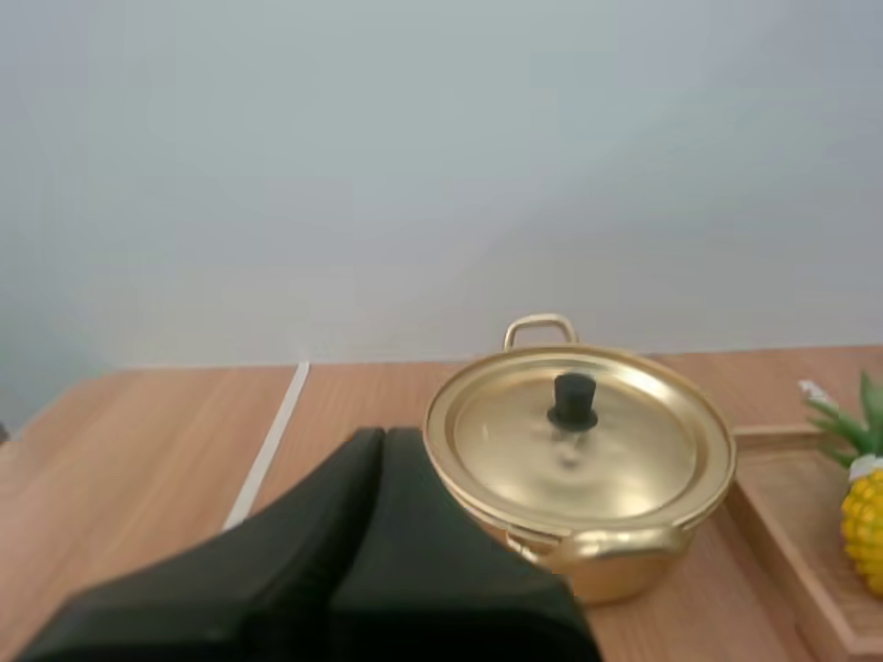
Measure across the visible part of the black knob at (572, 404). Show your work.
Physical size ~ 3.2 cm
Opposite edges: (572, 373), (572, 430)
Size in the image = 430 - 373 = 57 px
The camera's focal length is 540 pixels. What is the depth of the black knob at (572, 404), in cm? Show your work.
Depth = focal length * physical size / size in the image = 540 * 3.2 / 57 = 30.3 cm
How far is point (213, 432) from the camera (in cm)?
42.9
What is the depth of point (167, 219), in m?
0.46
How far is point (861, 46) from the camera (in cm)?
39.6
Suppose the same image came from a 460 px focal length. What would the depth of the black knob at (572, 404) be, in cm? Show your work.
Depth = focal length * physical size / size in the image = 460 * 3.2 / 57 = 25.8 cm
